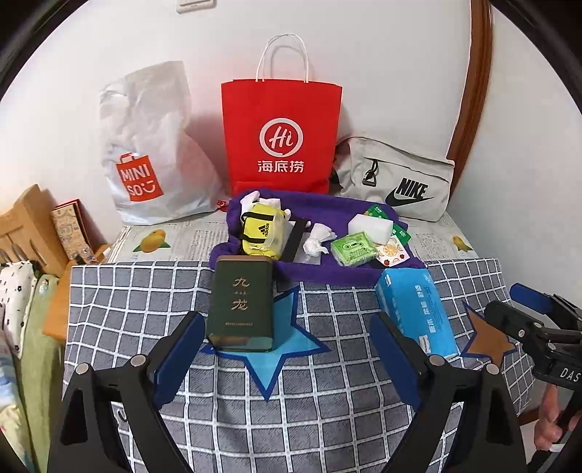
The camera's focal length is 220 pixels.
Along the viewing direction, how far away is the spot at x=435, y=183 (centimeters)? Roughly 46 cm
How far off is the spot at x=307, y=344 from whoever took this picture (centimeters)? Roughly 29 cm
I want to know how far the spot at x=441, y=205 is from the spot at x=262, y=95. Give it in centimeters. Roughly 51 cm
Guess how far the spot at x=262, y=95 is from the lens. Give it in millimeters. Roughly 334 mm
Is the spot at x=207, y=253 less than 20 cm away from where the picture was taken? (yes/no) No
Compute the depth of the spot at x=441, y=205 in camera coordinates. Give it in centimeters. Roughly 49 cm
